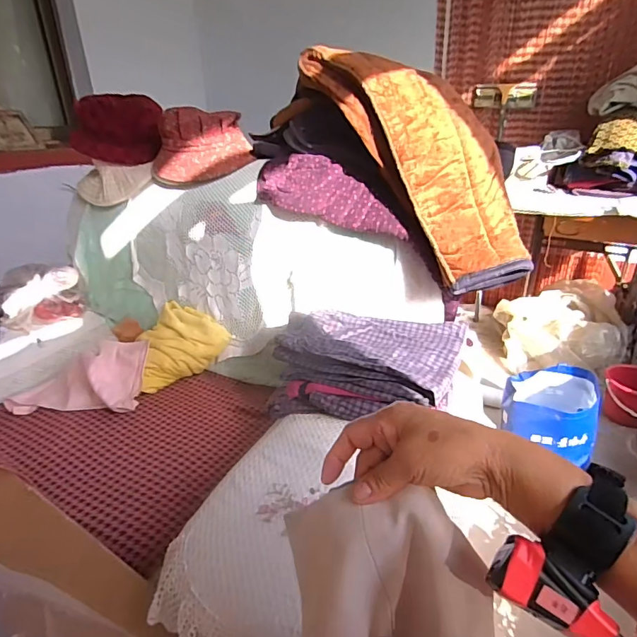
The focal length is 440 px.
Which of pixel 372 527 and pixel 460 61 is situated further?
pixel 460 61

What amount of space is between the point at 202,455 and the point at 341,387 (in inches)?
12.83

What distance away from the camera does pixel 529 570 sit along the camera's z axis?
9.88 inches

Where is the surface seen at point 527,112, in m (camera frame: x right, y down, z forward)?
(1.122, -1.097, 2.342)

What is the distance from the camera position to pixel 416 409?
0.32 metres

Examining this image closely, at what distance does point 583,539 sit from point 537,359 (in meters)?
1.96

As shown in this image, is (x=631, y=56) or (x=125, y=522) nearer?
(x=125, y=522)

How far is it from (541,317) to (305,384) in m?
1.76

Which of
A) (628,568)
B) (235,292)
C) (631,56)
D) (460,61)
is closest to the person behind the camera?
(628,568)

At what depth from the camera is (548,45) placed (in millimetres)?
2241

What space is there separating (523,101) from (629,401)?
163.8 cm

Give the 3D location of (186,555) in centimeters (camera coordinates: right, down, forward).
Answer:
(-15.8, 28.6, 53.1)

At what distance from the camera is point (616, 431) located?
5.248 feet

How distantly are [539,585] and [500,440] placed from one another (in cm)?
8.7

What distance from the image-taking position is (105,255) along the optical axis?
48.18 inches

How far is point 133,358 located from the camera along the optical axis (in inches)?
41.25

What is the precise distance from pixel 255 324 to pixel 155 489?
428 mm

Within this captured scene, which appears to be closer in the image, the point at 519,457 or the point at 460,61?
the point at 519,457

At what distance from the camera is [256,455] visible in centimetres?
67.9

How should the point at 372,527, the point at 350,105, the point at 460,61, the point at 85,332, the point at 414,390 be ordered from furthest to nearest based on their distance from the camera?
the point at 460,61
the point at 85,332
the point at 350,105
the point at 414,390
the point at 372,527

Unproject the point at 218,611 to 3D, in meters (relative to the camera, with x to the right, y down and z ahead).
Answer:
(-0.104, 0.309, 0.460)

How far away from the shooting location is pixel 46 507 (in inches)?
28.54

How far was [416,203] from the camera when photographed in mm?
791
